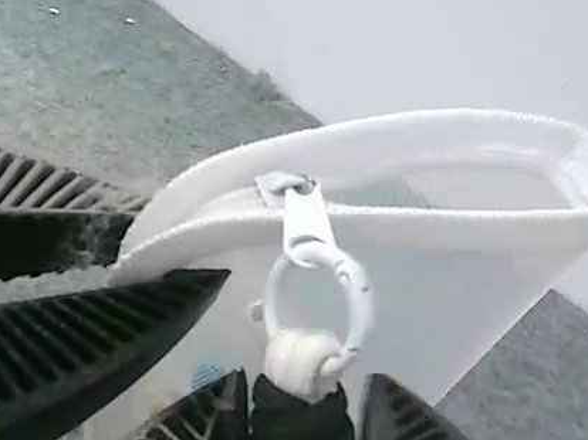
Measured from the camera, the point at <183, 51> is 53.7 centimeters away.
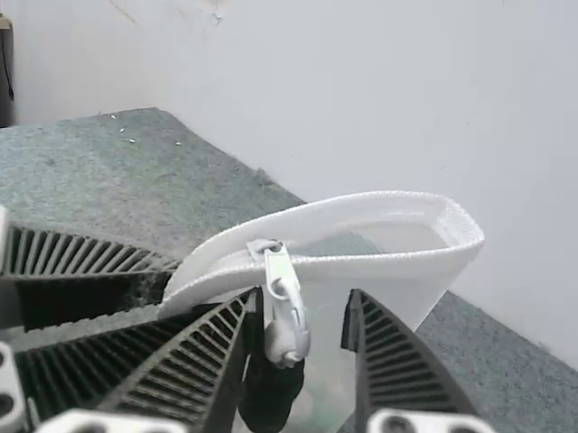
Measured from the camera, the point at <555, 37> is 33.5 centimeters away.
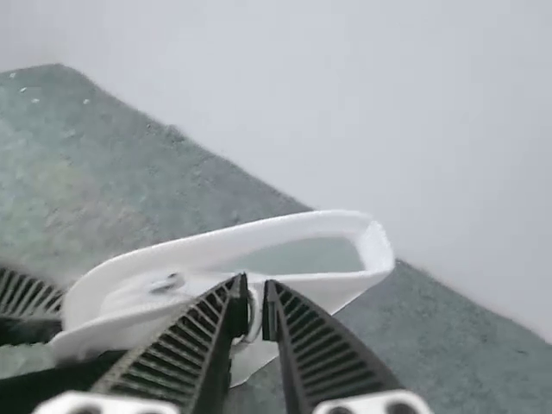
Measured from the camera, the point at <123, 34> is 51.2 centimeters away.
